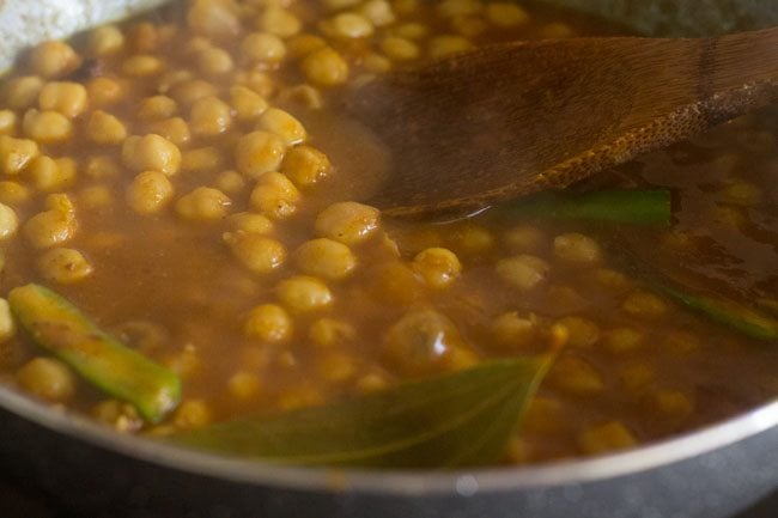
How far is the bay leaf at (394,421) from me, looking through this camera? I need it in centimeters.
25.6 cm
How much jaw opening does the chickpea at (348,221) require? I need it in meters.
0.009 m
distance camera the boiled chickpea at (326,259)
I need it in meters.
0.289 m
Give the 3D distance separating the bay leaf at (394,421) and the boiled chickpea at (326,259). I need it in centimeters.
4.6 cm
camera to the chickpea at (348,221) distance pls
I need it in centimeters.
29.4 cm
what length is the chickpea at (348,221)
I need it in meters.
0.013 m
